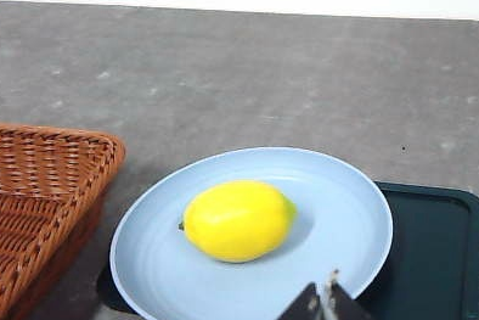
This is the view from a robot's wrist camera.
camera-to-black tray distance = 369 mm
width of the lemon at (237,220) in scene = 64 mm
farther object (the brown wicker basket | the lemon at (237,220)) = The brown wicker basket
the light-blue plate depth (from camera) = 374 mm
